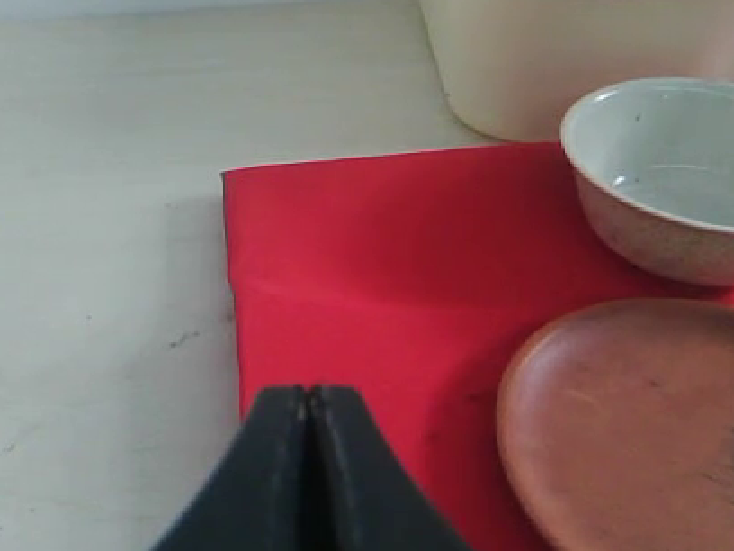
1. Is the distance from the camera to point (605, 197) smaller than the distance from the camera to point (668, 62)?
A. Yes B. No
A
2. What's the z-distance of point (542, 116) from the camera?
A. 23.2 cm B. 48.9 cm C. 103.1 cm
B
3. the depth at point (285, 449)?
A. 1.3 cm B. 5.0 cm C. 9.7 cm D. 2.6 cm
C
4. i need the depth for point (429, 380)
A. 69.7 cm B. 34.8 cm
B
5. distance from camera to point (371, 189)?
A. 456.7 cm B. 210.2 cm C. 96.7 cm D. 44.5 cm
D
